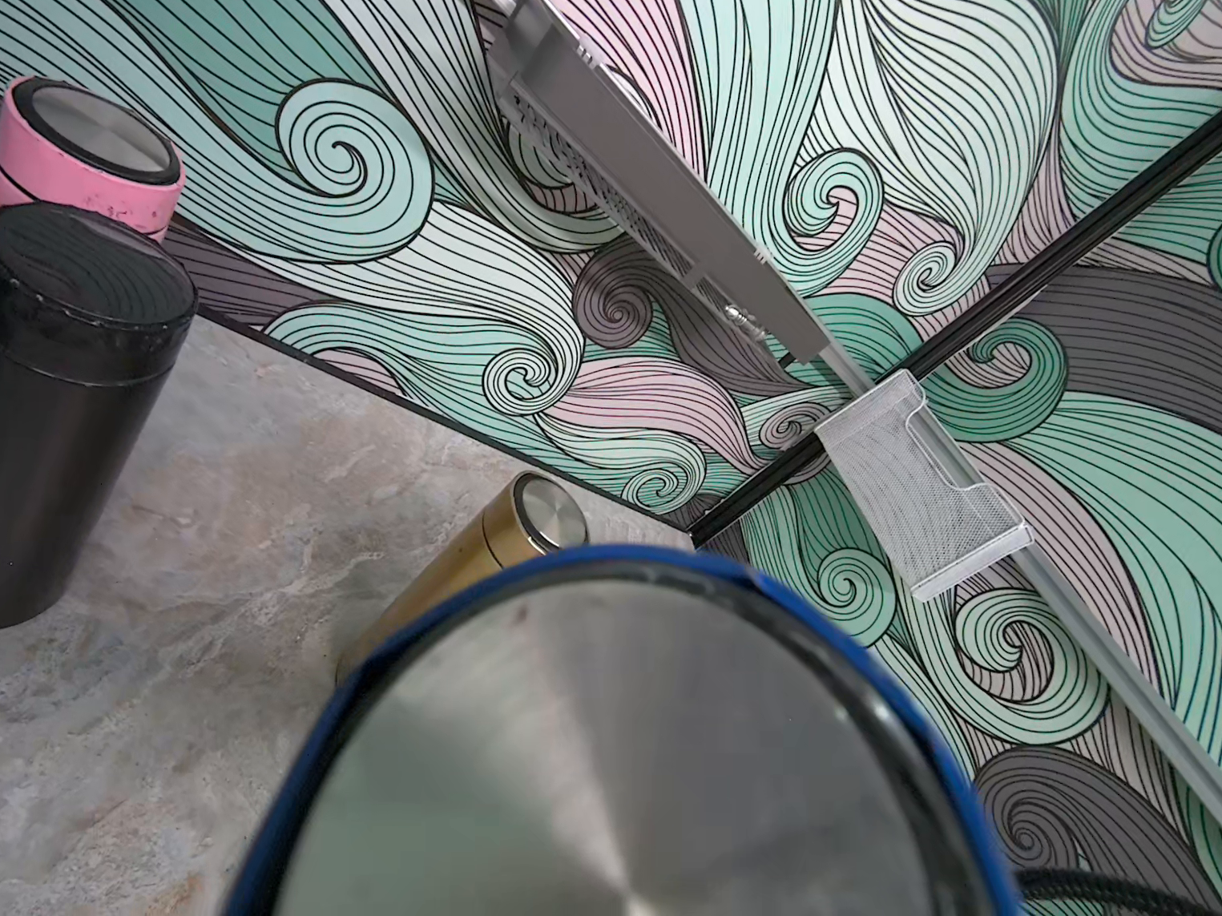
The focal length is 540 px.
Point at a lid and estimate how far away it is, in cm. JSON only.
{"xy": [81, 296], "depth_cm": 19.9}
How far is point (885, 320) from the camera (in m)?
0.79
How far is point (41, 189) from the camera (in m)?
0.24
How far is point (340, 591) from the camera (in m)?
0.45
